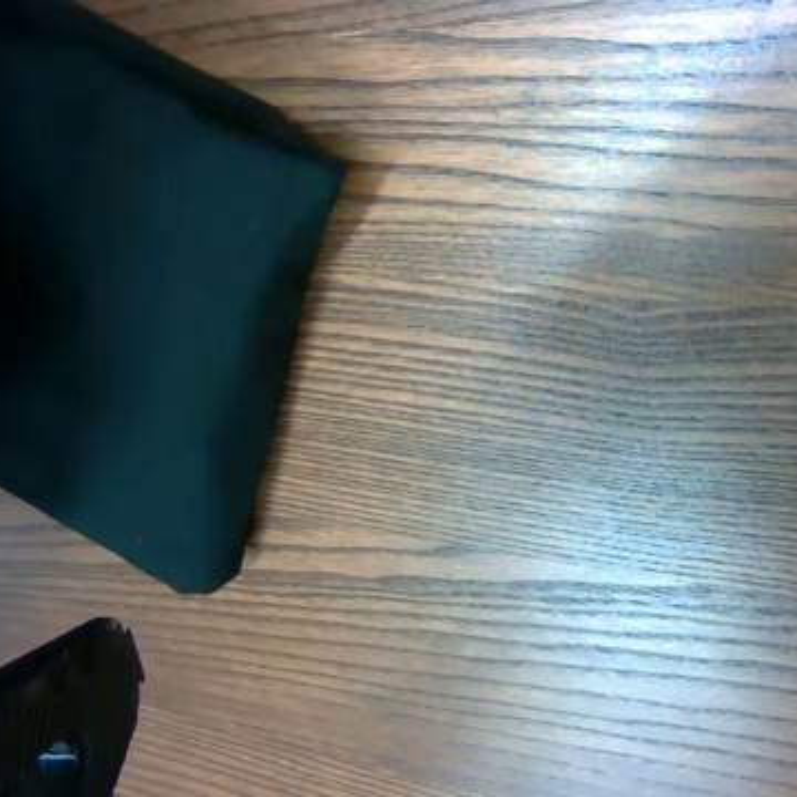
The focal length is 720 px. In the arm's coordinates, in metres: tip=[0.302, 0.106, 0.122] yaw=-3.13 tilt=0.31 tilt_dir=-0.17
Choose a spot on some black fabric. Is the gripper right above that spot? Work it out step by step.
Black fabric: at (52, 209)
Going straight down, the gripper lands at: (610, 359)
Gap right in the picture ~ -0.192 m
Gap up in the picture ~ 0.037 m
Picture right, in the arm's axes = (cos(yaw), sin(yaw)) = (cos(-3.13), sin(-3.13)) = (-1.000, -0.012)
Picture up, in the arm's axes = (-sin(yaw), cos(yaw)) = (0.012, -1.000)
Move = gap right * picture right + gap up * picture up = -0.192 * (-1.000, -0.012) + 0.037 * (0.012, -1.000) = (0.192, -0.035) m
New position = tip + move = (0.302, 0.106) + (0.192, -0.035) = (0.494, 0.071) m
Length of the move = sqrt(0.192**2 + (-0.035)**2) = 0.195 m
Lined up (within 0.02 m)? 0.195 >= 0.02, so no
